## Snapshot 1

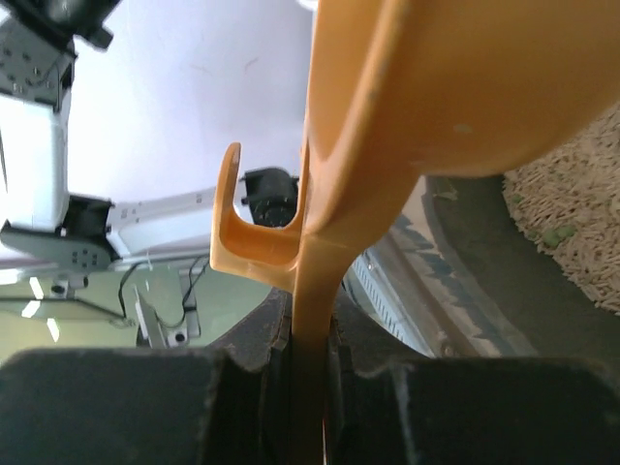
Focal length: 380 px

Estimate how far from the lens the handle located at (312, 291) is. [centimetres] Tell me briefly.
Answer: Close to 9.1 centimetres.
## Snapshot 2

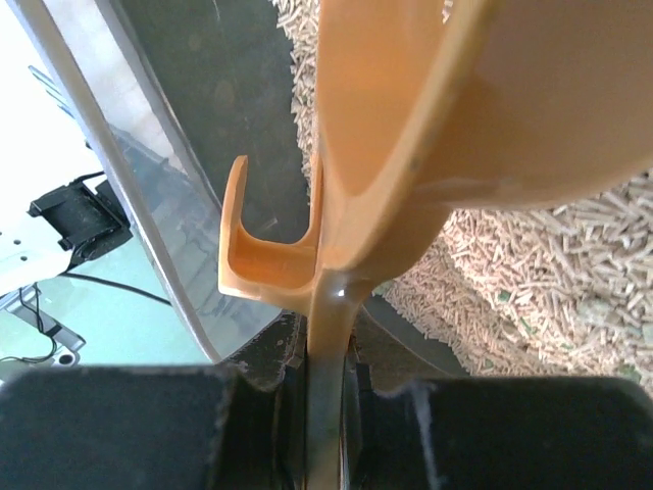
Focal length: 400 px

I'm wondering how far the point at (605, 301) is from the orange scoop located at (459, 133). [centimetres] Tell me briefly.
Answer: About 8.6 centimetres apart.
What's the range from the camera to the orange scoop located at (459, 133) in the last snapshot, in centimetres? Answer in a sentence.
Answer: I'd estimate 6.2 centimetres.
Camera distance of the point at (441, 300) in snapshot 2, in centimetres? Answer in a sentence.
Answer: That's 20.0 centimetres.
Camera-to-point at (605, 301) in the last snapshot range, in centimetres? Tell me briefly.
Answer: Maybe 11.4 centimetres.
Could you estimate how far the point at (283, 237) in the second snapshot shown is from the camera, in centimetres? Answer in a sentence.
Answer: Its depth is about 22.8 centimetres.
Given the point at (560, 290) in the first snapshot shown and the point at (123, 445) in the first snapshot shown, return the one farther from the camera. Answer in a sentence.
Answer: That would be the point at (560, 290) in the first snapshot shown.
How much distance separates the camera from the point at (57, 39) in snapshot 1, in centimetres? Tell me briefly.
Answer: 34.0 centimetres, roughly.
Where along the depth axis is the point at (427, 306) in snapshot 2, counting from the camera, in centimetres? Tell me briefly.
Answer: 22.0 centimetres, roughly.
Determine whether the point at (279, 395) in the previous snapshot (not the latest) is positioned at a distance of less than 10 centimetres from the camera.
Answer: yes
